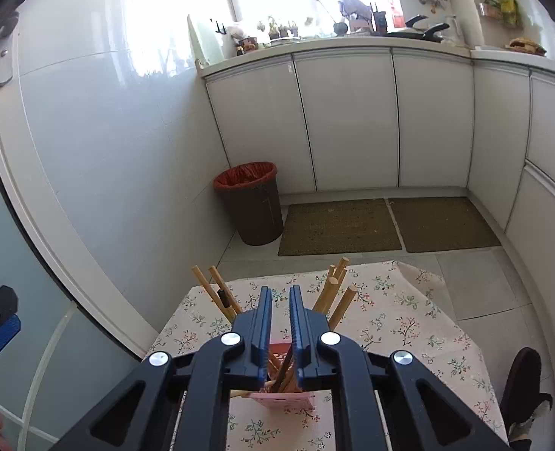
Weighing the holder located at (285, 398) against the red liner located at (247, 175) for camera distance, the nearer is the holder.
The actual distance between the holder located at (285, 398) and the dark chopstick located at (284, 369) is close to 3.5 cm.
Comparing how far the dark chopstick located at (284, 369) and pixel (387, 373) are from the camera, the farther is the dark chopstick located at (284, 369).
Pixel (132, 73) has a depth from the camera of 47.6 cm.
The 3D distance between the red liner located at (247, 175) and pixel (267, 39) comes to 94.2 cm.
